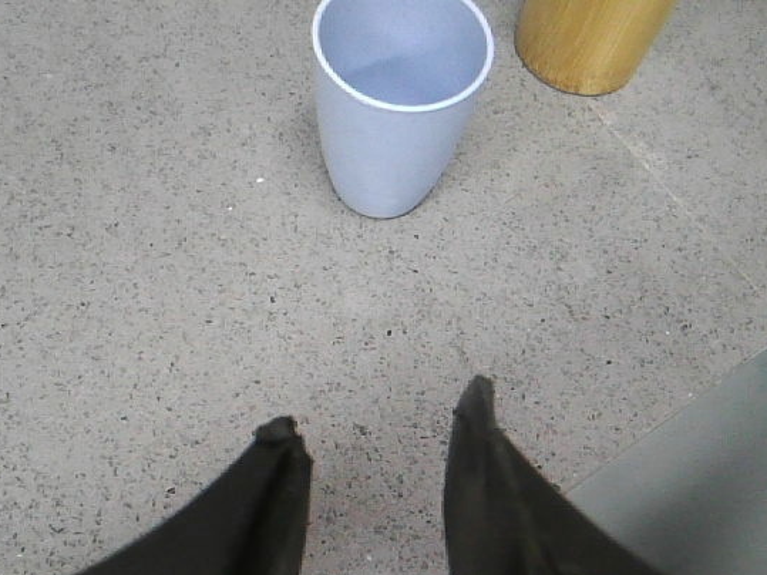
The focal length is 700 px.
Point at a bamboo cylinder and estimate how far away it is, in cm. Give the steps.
Pixel: (585, 46)
Endpoints: (517, 47), (648, 47)
Size in the image = 648 - 517 = 131 px
Real size ≈ 7.7 cm
Depth = focal length * real size / size in the image = 700 * 7.7 / 131 = 41.1 cm
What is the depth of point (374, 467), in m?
0.328
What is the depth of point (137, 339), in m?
0.342
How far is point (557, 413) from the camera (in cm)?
35.0
